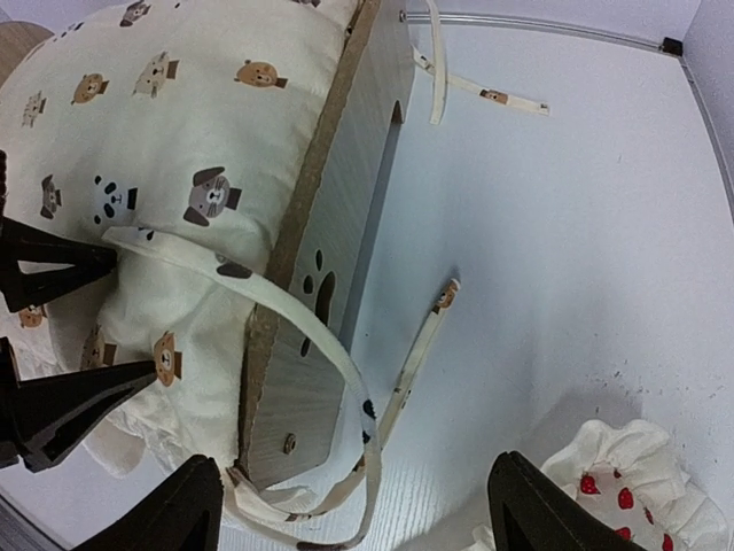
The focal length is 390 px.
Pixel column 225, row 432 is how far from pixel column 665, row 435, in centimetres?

That's roughly 26.4 centimetres.

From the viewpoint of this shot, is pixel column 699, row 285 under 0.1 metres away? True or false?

False.

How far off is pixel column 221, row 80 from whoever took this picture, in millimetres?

Depth: 189 millimetres.

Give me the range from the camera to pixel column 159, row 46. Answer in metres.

Roughly 0.202 metres.

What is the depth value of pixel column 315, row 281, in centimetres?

Depth: 20.6 centimetres.

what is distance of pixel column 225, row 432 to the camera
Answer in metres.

Estimated at 0.149 metres.

